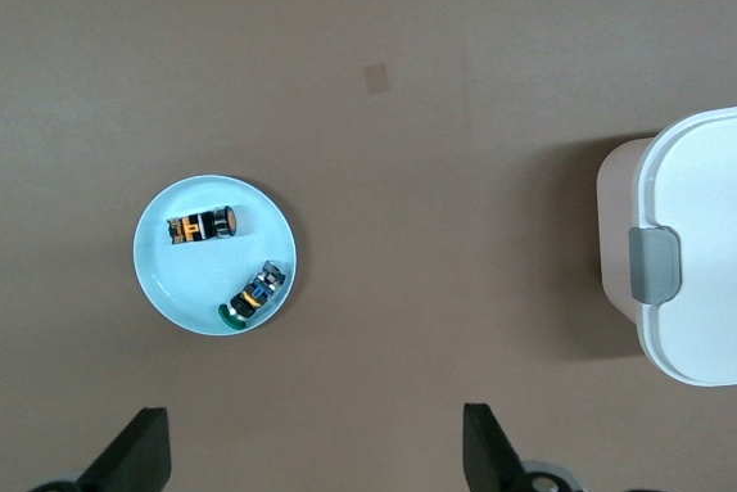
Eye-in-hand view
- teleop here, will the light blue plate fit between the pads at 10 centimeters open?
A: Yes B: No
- B
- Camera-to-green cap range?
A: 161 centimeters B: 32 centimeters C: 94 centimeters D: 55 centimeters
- D
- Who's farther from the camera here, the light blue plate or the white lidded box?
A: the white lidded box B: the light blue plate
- B
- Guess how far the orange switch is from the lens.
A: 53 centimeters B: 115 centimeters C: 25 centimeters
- A
